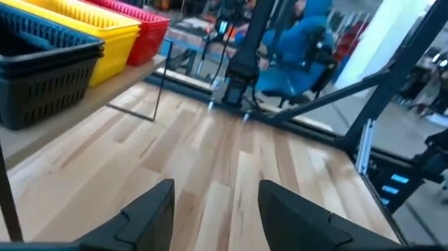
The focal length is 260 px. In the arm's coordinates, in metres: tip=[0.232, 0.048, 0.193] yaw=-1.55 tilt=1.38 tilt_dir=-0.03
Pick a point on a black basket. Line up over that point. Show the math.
Black basket: pixel (19, 85)
Going straight down, the gripper lands: below the image
Offset right in the image: about -0.131 m
Offset up in the image: about 0.087 m
Image right, in the arm's axes = (cos(yaw), sin(yaw)) = (cos(-1.55), sin(-1.55)) = (0.021, -1.000)
Image up, in the arm's axes = (-sin(yaw), cos(yaw)) = (1.000, 0.021)
Move = offset right * image right + offset up * image up = -0.131 * (0.021, -1.000) + 0.087 * (1.000, 0.021) = (0.084, 0.133) m
Target = tip + move = (0.232, 0.048) + (0.084, 0.133) = (0.316, 0.181) m
Length of the move = sqrt(0.084^2 + 0.133^2) = 0.157 m
Lined up already (within 0.02 m)? 0.157 >= 0.02, so no
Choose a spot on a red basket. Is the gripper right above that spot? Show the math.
Red basket: pixel (155, 23)
Going straight down, the gripper lands: below the image
Offset right in the image: about -0.083 m
Offset up in the image: about 0.360 m
Image right, in the arm's axes = (cos(yaw), sin(yaw)) = (cos(-1.55), sin(-1.55)) = (0.021, -1.000)
Image up, in the arm's axes = (-sin(yaw), cos(yaw)) = (1.000, 0.021)
Move = offset right * image right + offset up * image up = -0.083 * (0.021, -1.000) + 0.360 * (1.000, 0.021) = (0.358, 0.091) m
Target = tip + move = (0.232, 0.048) + (0.358, 0.091) = (0.590, 0.139) m
Length of the move = sqrt(0.358^2 + 0.091^2) = 0.369 m
Lined up (within 0.02 m)? 0.369 >= 0.02, so no
